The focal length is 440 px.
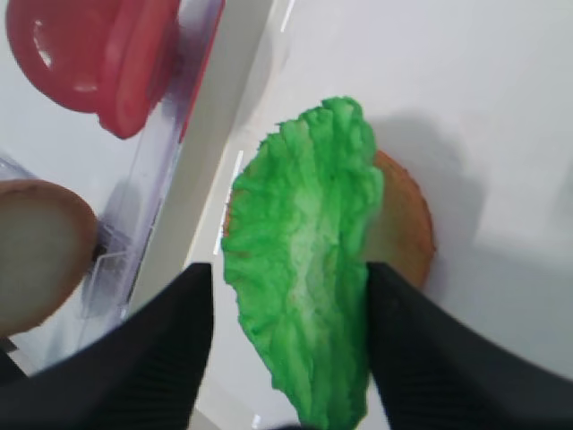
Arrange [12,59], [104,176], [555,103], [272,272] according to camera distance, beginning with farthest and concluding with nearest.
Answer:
[12,59] > [104,176] > [555,103] > [272,272]

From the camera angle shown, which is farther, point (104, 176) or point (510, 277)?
point (104, 176)

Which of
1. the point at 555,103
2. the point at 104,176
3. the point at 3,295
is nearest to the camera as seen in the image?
the point at 555,103

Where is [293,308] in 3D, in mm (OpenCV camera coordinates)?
(1, 28, 113)

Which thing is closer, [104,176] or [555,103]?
[555,103]

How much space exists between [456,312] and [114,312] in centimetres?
20.1

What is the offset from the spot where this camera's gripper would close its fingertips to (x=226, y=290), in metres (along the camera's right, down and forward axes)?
(-0.033, 0.023, 0.112)

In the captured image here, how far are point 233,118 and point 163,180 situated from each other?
0.060 meters

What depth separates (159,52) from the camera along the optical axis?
207 mm

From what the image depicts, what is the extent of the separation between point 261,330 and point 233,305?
11.8cm

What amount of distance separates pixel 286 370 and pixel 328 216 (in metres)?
0.040

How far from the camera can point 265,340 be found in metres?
0.117

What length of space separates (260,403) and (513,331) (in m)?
0.128

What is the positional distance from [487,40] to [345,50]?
0.059 metres

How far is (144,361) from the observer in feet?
0.235

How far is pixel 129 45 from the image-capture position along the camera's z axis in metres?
0.167

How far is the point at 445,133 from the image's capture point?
6.96 inches

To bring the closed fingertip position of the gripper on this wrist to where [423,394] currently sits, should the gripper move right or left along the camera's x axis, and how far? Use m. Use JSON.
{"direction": "right", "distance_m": 0.024}

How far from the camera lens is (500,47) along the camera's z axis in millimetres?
166

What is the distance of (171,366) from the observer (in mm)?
85

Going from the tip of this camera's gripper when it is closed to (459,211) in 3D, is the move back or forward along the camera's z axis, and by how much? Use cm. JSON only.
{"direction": "forward", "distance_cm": 5.3}

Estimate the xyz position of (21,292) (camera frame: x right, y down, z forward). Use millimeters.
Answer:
(-146, 50, 240)

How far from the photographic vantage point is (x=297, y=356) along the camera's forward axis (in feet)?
0.360

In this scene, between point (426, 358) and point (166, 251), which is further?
point (166, 251)

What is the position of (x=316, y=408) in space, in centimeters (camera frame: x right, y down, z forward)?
(0.7, 5.0, 10.6)

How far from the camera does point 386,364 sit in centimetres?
10.2

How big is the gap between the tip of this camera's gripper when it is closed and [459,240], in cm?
8.7
